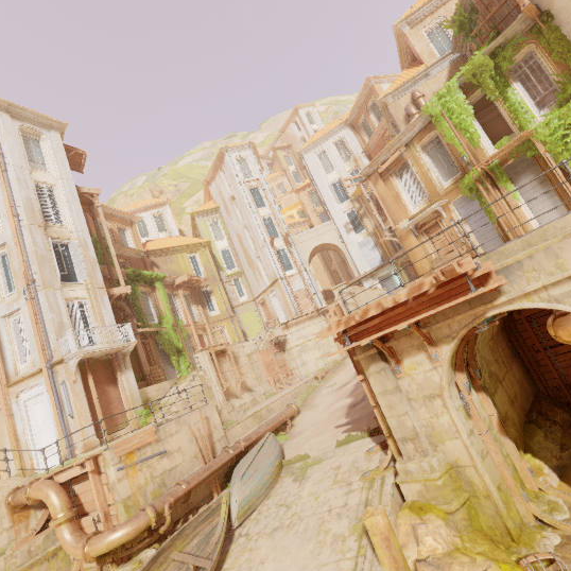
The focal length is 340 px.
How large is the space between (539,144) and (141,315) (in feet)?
85.6

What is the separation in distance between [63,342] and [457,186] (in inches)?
855

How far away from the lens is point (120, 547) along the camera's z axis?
1012cm

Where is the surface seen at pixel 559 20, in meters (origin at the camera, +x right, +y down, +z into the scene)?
(11.31, -10.91, 13.07)

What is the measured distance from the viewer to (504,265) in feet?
23.3

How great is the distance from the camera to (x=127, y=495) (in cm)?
1120

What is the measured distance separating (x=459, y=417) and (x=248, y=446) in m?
10.3

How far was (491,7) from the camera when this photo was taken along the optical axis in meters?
15.9

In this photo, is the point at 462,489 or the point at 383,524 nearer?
the point at 383,524

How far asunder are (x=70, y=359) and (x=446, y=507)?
1675 centimetres

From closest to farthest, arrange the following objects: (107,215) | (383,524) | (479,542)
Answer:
(383,524) → (479,542) → (107,215)

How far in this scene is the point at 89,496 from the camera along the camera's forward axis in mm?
11486

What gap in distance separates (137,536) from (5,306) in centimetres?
1451

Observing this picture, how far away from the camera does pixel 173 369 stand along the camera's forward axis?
1049 inches

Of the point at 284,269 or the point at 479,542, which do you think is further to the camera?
the point at 284,269

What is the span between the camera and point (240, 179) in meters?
36.9

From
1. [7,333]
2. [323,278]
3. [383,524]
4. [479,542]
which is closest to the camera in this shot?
[383,524]

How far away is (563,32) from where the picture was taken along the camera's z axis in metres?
13.2

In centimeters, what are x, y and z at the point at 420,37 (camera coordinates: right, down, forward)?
(899, -1639, 2149)

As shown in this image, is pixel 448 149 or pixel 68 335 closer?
pixel 68 335

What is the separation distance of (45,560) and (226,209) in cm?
3364

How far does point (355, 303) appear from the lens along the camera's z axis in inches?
417

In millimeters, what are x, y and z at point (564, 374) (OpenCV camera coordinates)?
(11153, 3521, 13089)
